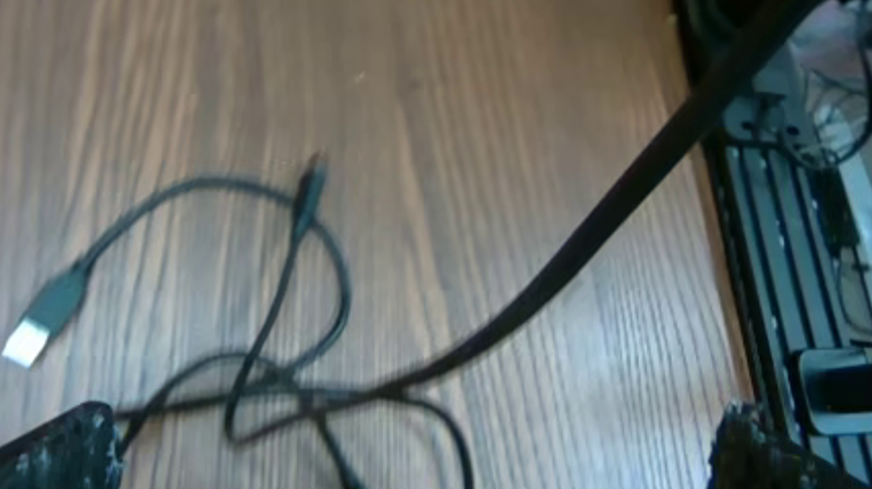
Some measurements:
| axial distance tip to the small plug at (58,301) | 6.6 inches |
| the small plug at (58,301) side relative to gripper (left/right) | left |
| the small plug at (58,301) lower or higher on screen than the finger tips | higher |
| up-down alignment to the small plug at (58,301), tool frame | down: 3.7 inches |
